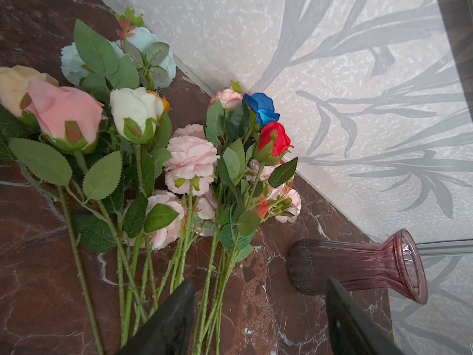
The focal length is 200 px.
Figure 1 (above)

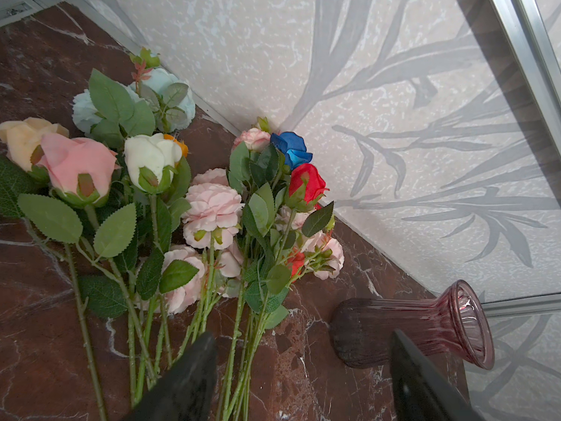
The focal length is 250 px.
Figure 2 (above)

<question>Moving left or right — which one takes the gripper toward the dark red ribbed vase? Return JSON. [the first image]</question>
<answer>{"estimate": "right"}</answer>
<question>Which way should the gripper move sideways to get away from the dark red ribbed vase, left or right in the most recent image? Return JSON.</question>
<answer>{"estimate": "left"}</answer>
